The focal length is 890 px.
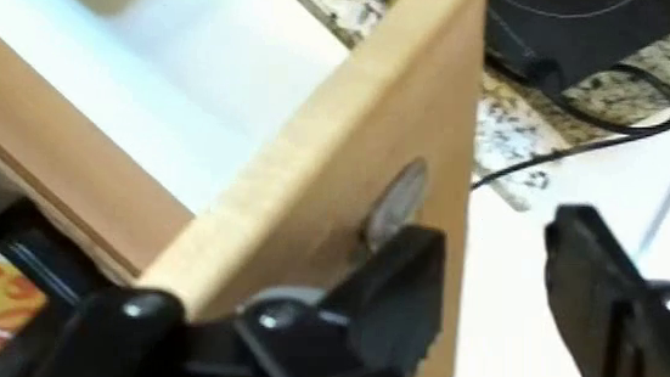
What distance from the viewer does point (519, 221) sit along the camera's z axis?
92.8cm

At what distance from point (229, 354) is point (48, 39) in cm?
71.1

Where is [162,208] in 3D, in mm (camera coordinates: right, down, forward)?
(-85, 10, 437)

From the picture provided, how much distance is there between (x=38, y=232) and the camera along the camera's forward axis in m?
0.462

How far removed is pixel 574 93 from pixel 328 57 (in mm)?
254

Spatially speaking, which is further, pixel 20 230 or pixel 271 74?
pixel 271 74

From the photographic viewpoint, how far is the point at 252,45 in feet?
2.828

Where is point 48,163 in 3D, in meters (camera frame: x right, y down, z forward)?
(-0.134, -0.012, 0.417)

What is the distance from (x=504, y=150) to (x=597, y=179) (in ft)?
0.441

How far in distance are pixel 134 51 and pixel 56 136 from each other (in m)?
0.396

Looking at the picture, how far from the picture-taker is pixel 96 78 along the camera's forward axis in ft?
2.575

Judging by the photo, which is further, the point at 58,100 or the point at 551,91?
the point at 551,91

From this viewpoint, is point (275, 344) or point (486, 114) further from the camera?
point (486, 114)

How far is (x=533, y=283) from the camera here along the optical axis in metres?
0.915

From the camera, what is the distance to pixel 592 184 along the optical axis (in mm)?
990

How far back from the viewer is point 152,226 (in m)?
0.429

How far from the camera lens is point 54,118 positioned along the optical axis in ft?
1.414

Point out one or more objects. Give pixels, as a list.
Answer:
- handle (397, 206)
